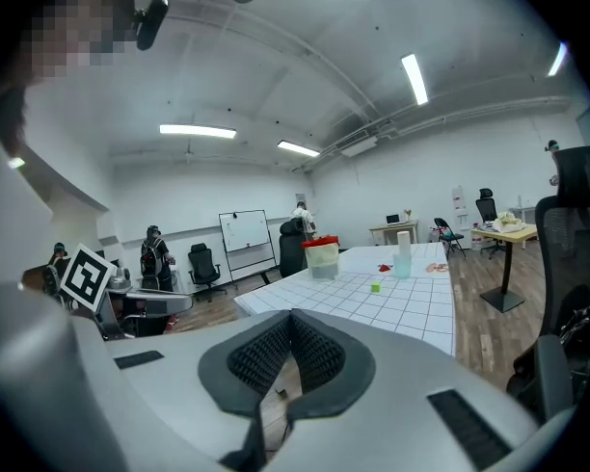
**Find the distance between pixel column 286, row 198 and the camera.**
15.1 ft

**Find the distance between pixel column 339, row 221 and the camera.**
15.4 ft

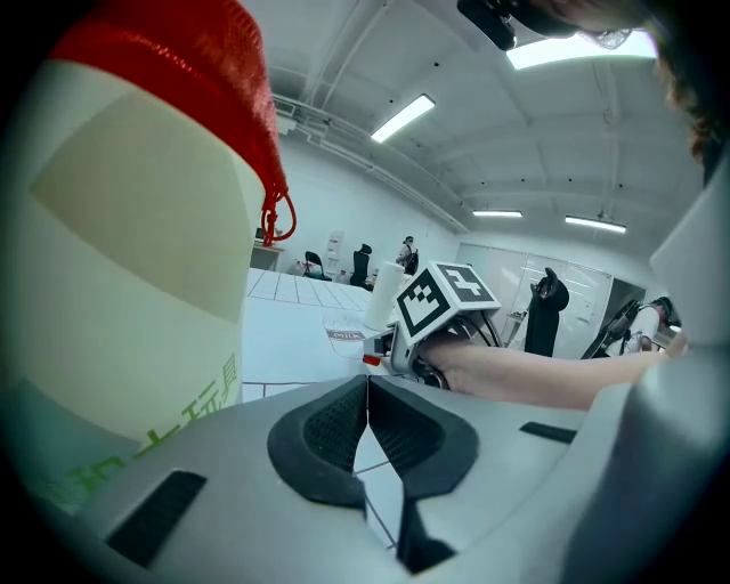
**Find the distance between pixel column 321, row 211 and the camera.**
10.9 ft

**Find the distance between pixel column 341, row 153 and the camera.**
9.2 ft

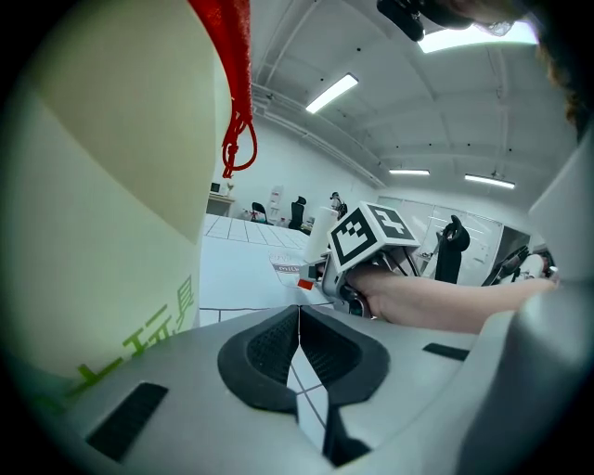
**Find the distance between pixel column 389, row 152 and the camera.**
12.6 ft

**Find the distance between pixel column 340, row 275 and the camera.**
0.5 ft

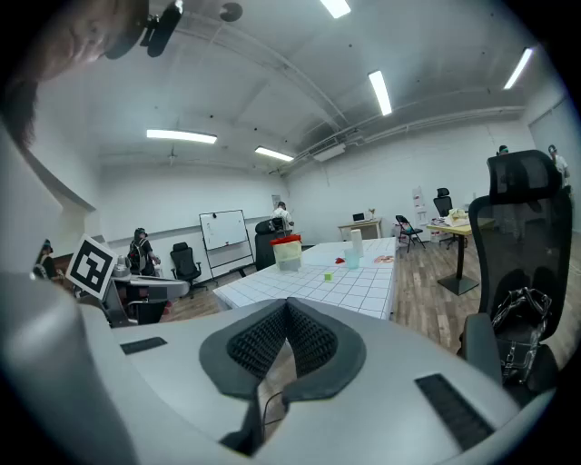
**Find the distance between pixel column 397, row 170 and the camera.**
9.5 ft

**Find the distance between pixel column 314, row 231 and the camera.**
16.2 ft

